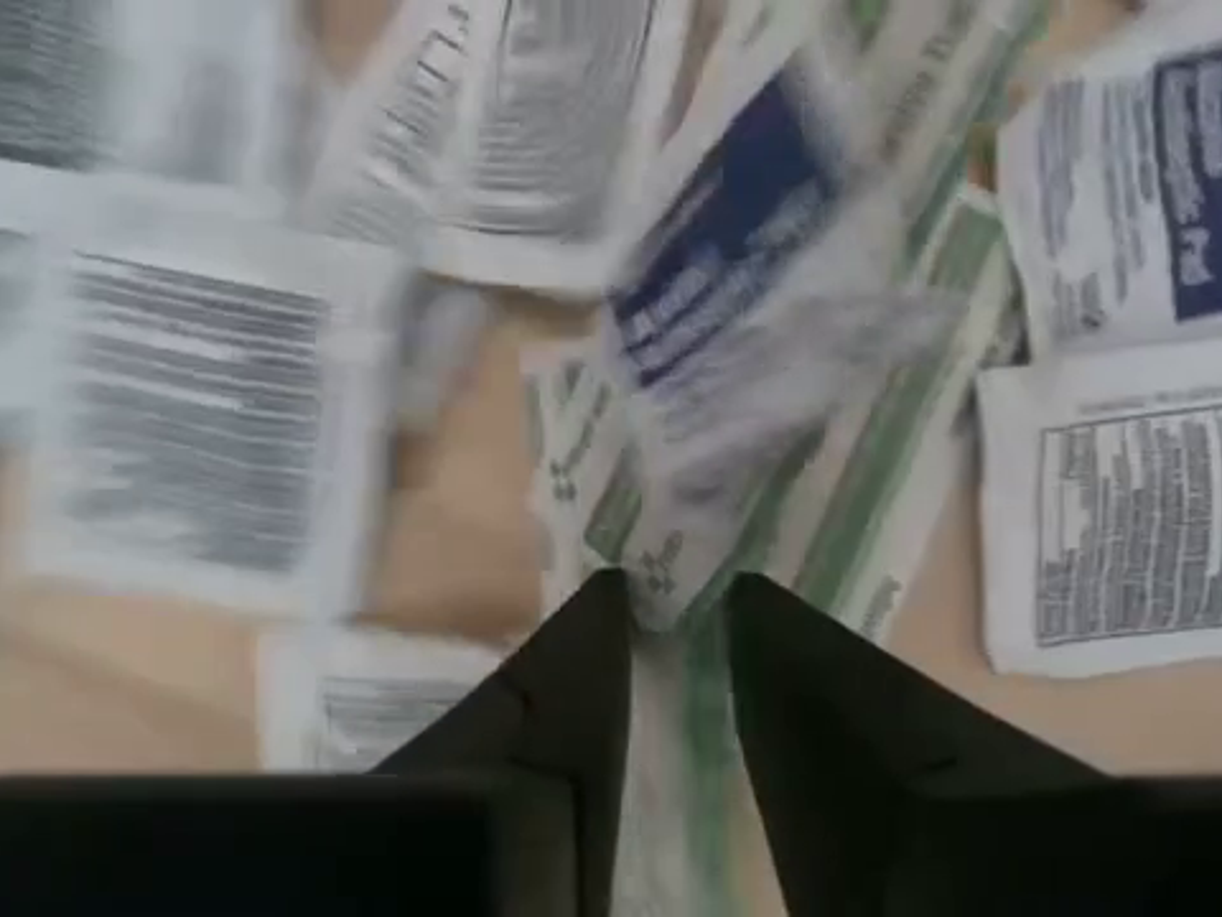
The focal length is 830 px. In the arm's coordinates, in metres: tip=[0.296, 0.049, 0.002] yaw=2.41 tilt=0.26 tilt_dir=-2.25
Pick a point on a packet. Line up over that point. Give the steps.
Packet: pixel (1174, 182)
Spot straight below the gripper: (675, 578)
Offset right in the picture ≈ 0.070 m
Offset up in the picture ≈ 0.056 m
Picture right, in the arm's axes = (cos(yaw), sin(yaw)) = (cos(2.41), sin(2.41)) = (-0.744, 0.668)
Picture up, in the arm's axes = (-sin(yaw), cos(yaw)) = (-0.668, -0.744)
Move = offset right × picture right + offset up × picture up = 0.070 × (-0.744, 0.668) + 0.056 × (-0.668, -0.744) = (-0.089, 0.005) m
Target = tip + move = (0.296, 0.049) + (-0.089, 0.005) = (0.207, 0.054) m
Length of the move = √((-0.089)² + 0.005²) = 0.089 m
Already lined up (within 0.02 m)? 0.089 ≥ 0.02, so no
